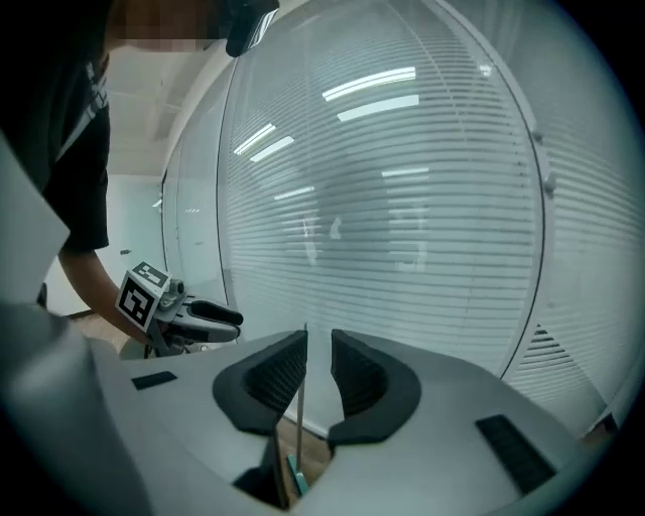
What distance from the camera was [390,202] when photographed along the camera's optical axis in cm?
29.5

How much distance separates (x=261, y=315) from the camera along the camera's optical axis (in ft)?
1.971

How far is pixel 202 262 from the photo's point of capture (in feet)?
2.462

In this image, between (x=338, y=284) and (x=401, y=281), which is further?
(x=338, y=284)

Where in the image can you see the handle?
[300, 412]

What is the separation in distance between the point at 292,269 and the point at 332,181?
27.6cm

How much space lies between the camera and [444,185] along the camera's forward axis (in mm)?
232

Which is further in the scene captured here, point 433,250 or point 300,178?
point 300,178

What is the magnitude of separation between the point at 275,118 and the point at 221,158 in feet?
1.312

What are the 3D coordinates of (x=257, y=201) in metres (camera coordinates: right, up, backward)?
(-0.232, 0.193, -0.508)

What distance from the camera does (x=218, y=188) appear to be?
642mm

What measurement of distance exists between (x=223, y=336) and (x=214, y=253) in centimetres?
69.4

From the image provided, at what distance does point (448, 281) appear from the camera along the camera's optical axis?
0.831ft

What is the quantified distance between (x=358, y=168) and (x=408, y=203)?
0.137 metres

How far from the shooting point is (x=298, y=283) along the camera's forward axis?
1.507 feet

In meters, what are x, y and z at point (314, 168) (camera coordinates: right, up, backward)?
(-0.019, 0.228, -0.373)

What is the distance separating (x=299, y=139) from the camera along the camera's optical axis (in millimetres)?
383

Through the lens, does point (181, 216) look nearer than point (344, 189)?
No
